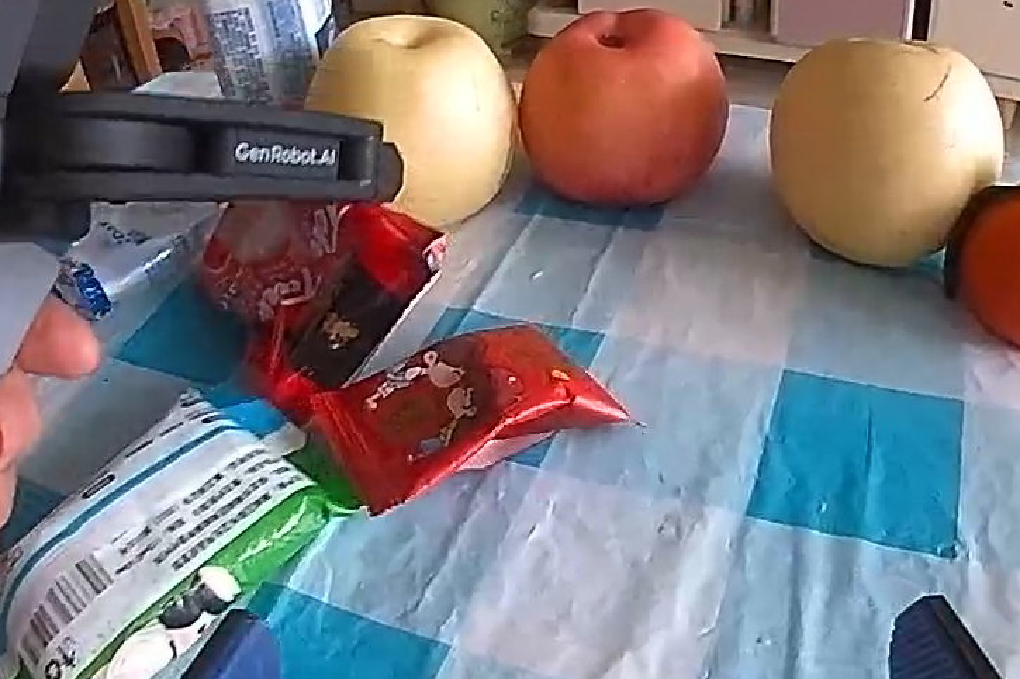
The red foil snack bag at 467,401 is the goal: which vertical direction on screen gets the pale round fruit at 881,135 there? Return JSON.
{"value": "down"}
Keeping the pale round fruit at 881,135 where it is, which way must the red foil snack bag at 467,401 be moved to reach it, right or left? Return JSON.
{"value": "right"}
